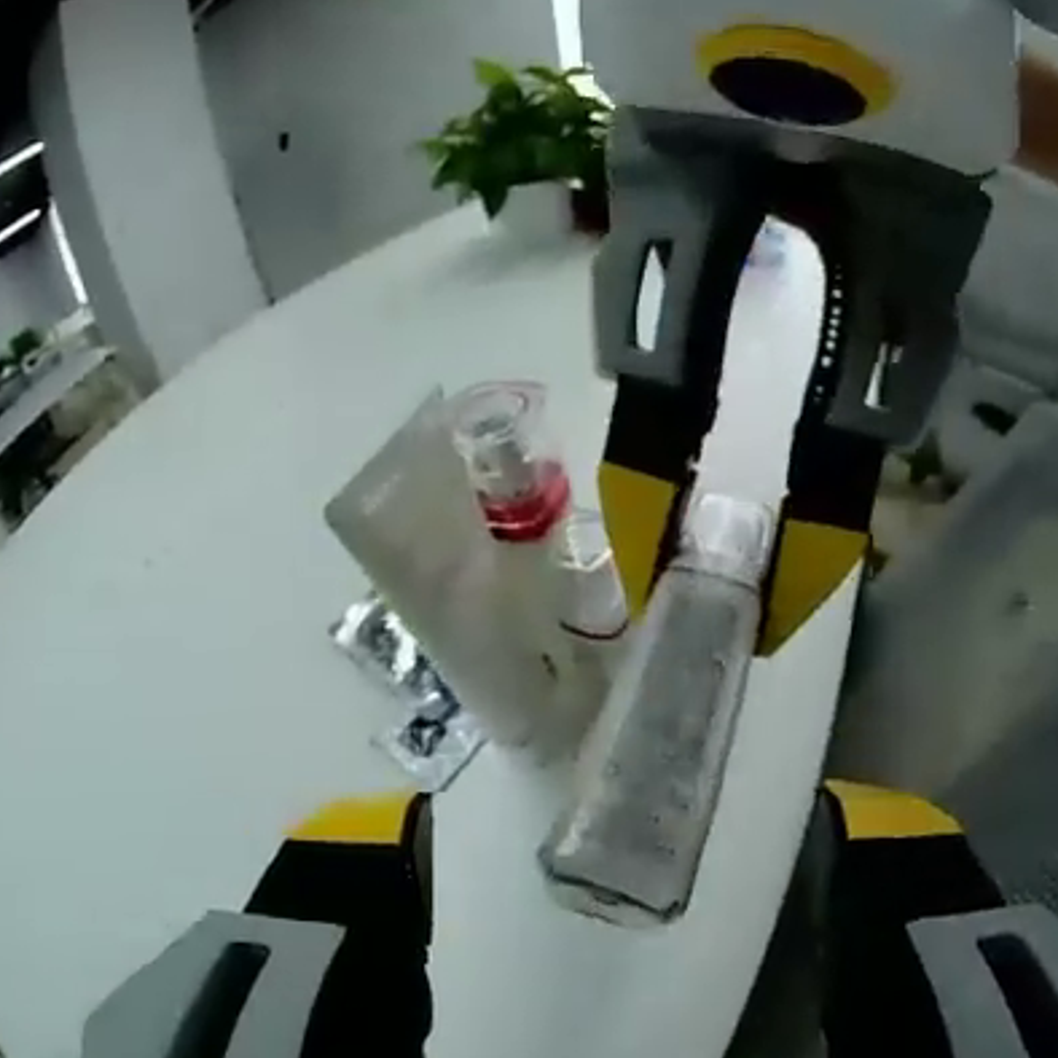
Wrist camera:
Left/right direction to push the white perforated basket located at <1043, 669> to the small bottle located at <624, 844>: left.
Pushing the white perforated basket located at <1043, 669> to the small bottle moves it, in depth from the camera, closer
